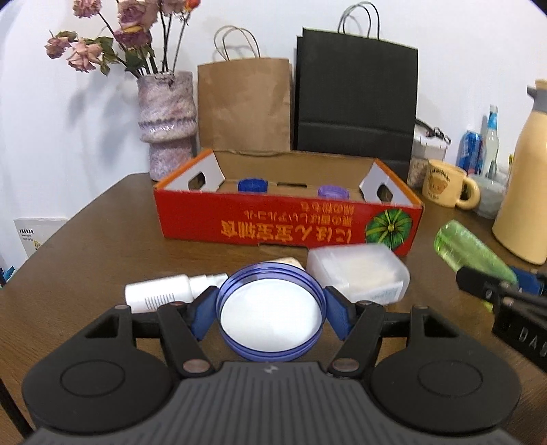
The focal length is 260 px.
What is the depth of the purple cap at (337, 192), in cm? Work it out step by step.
Physical size ≈ 5.6 cm
Endpoints: (317, 191), (349, 193)
Size in the image = √((349 - 317)² + (193 - 191)²) = 32 px
Depth = focal length × physical size / size in the image = 260 × 5.6 / 32 = 45.5 cm
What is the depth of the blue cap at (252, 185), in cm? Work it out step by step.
Physical size ≈ 5.4 cm
Endpoints: (237, 184), (267, 186)
Size in the image = √((267 - 237)² + (186 - 184)²) = 30 px
Depth = focal length × physical size / size in the image = 260 × 5.4 / 30 = 46.8 cm
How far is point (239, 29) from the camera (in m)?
0.459
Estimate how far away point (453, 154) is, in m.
0.597
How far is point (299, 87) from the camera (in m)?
0.440
